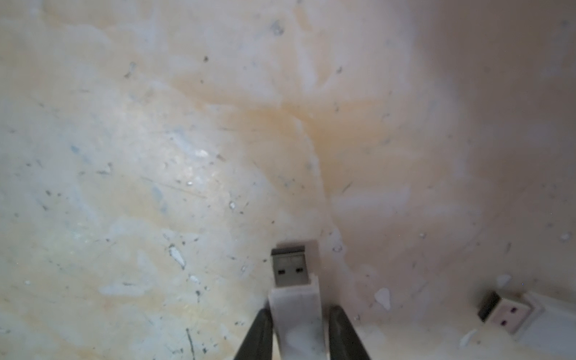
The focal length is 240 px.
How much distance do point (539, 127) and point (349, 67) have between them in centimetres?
5.8

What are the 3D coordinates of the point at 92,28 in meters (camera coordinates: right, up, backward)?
(-0.051, 0.037, -0.067)

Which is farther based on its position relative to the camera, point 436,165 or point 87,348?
point 87,348

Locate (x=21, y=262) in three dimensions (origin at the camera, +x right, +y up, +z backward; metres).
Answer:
(-0.098, -0.028, -0.094)

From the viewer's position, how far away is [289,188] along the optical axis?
3.07 inches

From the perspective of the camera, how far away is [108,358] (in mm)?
108

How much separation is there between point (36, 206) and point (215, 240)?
0.060 m

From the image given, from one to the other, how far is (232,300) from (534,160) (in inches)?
4.36

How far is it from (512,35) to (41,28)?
4.86 inches

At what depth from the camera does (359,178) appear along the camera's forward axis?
76 millimetres

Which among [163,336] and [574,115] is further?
[163,336]

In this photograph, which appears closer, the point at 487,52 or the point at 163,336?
the point at 487,52

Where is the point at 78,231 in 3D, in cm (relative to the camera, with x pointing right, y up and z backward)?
(-7.3, -1.7, -8.8)

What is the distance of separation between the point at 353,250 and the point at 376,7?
0.223 feet

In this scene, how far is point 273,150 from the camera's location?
0.074 meters

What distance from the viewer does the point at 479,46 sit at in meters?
0.062

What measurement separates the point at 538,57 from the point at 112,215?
0.135m

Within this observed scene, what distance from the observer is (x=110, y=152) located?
0.078m

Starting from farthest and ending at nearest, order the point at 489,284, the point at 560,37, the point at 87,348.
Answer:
1. the point at 87,348
2. the point at 489,284
3. the point at 560,37

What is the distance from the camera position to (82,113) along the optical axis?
7.4 centimetres

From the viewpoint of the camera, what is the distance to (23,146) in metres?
0.079

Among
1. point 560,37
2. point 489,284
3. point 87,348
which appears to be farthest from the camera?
point 87,348

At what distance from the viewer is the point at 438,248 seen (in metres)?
0.082
